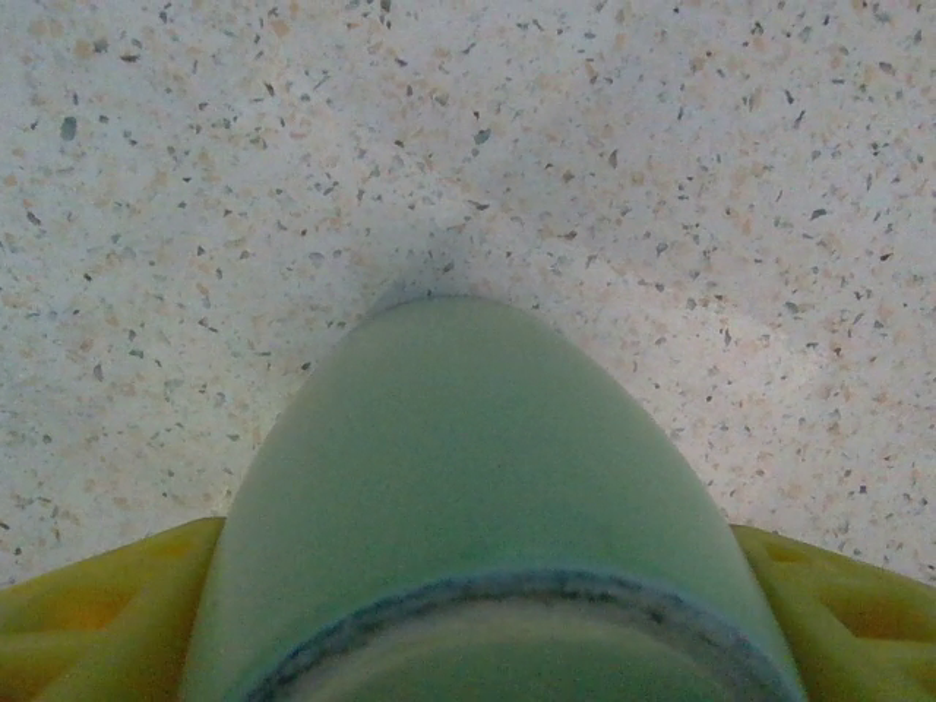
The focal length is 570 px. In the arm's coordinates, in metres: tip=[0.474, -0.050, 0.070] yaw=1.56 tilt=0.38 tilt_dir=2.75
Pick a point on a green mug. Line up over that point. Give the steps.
Green mug: pixel (468, 483)
Where the gripper would land: (445, 454)
Offset right in the picture ≈ -0.005 m (measured parallel to the ground, though from here the point appears right of the landing spot)
Offset up in the picture ≈ 0.026 m (measured parallel to the ground, though from here the point appears below the landing spot)
Picture right, in the arm's axes = (cos(yaw), sin(yaw)) = (cos(1.56), sin(1.56)) = (0.011, 1.000)
Picture up, in the arm's axes = (-sin(yaw), cos(yaw)) = (-1.000, 0.011)
Move = offset right × picture right + offset up × picture up = -0.005 × (0.011, 1.000) + 0.026 × (-1.000, 0.011) = (-0.026, -0.005) m
New position = tip + move = (0.474, -0.050) + (-0.026, -0.005) = (0.448, -0.055) m
Distance to move = √((-0.026)² + (-0.005)²) = 0.026 m
Lined up already (within 0.02 m)? 0.026 ≥ 0.02, so no
